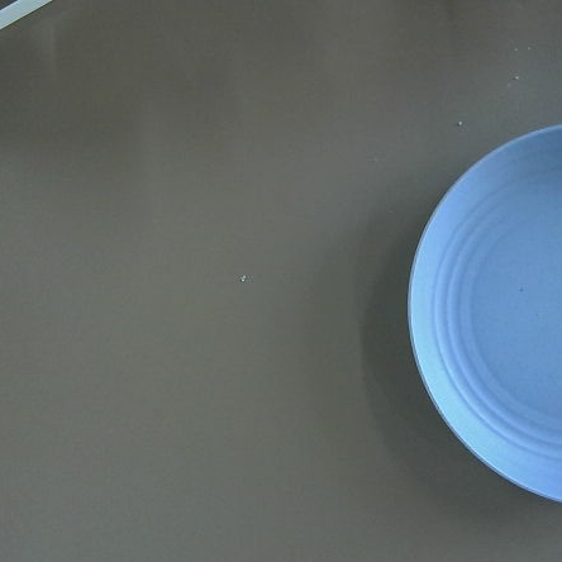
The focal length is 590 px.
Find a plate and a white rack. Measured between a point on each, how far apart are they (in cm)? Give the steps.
Plate: at (543, 305), depth ≈ 36.5 cm
White rack: at (14, 9), depth ≈ 38.4 cm
Gap across the image ≈ 38.9 cm
Depth gap = 38.4 − 36.5 = 1.9 cm
Straight-line distance = √(gap across the image² + depth gap²) = √(38.9² + 1.9²) = 38.9 cm
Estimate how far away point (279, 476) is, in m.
0.360
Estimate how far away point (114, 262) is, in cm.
37.3
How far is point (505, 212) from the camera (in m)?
0.368
